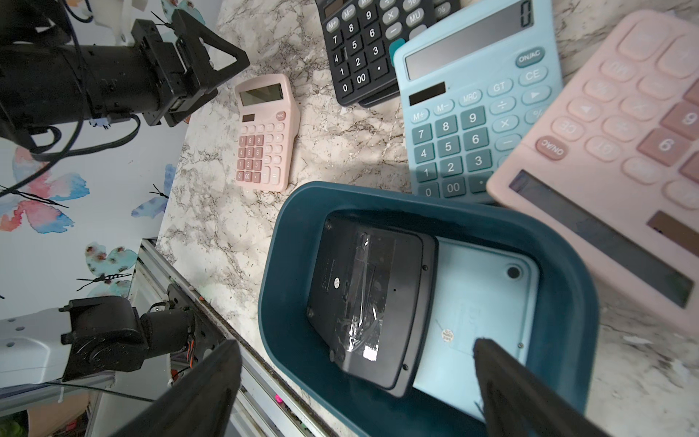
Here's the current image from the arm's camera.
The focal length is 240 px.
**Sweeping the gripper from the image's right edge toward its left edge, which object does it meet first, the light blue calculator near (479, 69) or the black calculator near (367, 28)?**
The light blue calculator

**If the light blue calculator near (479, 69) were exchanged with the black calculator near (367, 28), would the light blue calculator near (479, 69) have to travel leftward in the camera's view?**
Yes

